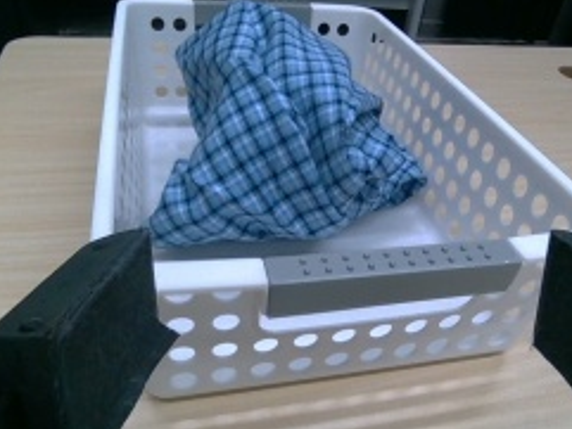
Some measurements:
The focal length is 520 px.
Q: Which is at less depth: the surface at (449, 5) or the surface at (46, 378)?
A: the surface at (449, 5)
B: the surface at (46, 378)
A: B
Q: Which is more close to camera, the surface at (202, 216) or the surface at (430, 67)?
A: the surface at (430, 67)
B: the surface at (202, 216)
A: B
Q: Which one's nearer, the surface at (17, 269) or the surface at (501, 58)?
A: the surface at (501, 58)
B: the surface at (17, 269)
A: B
Q: What's the range from the camera to the surface at (378, 141)?
A: 81.2 cm
B: 23.5 cm
C: 150.9 cm
D: 43.7 cm
A: B
